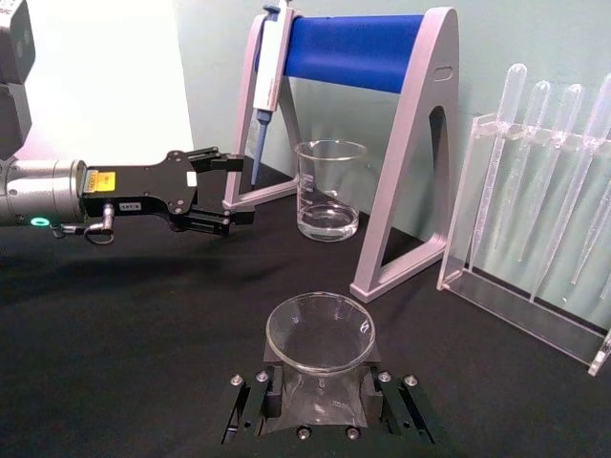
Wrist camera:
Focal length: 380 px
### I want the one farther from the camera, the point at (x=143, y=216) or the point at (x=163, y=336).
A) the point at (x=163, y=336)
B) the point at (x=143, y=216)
B

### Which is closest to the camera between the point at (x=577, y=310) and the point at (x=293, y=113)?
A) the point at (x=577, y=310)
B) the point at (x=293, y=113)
A

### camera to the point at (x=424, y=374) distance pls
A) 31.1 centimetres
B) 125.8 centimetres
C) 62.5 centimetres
A

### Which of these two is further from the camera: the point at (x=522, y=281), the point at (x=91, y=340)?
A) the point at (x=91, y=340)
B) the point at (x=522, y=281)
B

